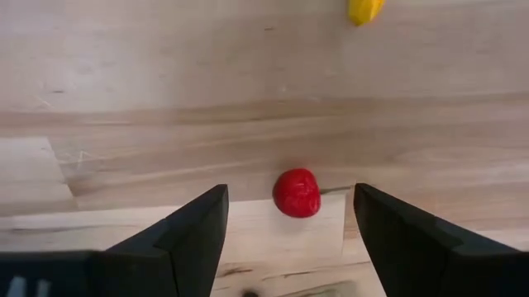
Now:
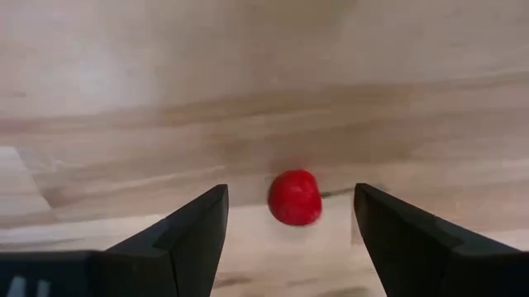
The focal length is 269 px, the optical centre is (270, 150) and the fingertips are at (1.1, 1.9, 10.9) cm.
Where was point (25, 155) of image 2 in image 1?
[55, 146]
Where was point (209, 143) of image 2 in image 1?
[221, 142]
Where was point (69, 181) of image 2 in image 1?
[93, 172]
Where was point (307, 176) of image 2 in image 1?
[308, 175]
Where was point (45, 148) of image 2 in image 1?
[75, 140]
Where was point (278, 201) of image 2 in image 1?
[283, 196]
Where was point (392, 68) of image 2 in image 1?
[386, 85]
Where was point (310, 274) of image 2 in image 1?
[307, 266]
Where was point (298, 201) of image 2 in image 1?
[300, 196]
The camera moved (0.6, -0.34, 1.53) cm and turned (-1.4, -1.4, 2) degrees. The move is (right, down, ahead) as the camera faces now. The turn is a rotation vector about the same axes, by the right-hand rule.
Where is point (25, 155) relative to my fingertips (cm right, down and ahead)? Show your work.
In image 1: (55, 146)
Lens distortion: small
With the camera's turn undone = (55, 146) rotated by (1.4, 1.4, -2) degrees = (65, 147)
Shift in x = 65 − 25 = 40 px
Pixels from centre = 65 − 270 = -205 px
Depth = (focal length × move right − pixels from centre × move ahead) / shift = (269 × 0.6 − (-205) × 1.53) / 40 = (161.4 − (-313.65)) / 40 = 475.05 / 40 = 11.9 cm
Right of the camera ≈ -11.0 cm
Down from the camera ≈ 0.2 cm
Offset = (right, down, depth) − fingertips = (-11.0, 0.2, 11.9) − (1.1, 1.9, 10.9) = (-12.1, -1.7, 1.0) cm
Would the fingertips close on that exact spot? no
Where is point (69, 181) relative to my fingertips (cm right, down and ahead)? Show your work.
In image 1: (93, 172)
Lens distortion: small
With the camera's turn undone = (93, 172) rotated by (1.4, 1.4, -2) degrees = (103, 171)
Shift in x = 103 − 69 = 34 px
Pixels from centre = 103 − 270 = -167 px
Depth = (focal length × move right − pixels from centre × move ahead) / shift = (269 × 0.6 − (-167) × 1.53) / 34 = (161.4 − (-255.51)) / 34 = 416.91 / 34 = 12.3 cm
Right of the camera = (x − centre x) × depth / focal length = (69 − 270) × 12.3 / 269 = -9.2 cm
Down from the camera = (y − centre y) × depth / focal length = (181 − 150) × 12.3 / 269 = 1.4 cm
Offset = (right, down, depth) − fingertips = (-9.2, 1.4, 12.3) − (1.1, 1.9, 10.9) = (-10.3, -0.5, 1.4) cm
Would the fingertips close on that exact spot? no
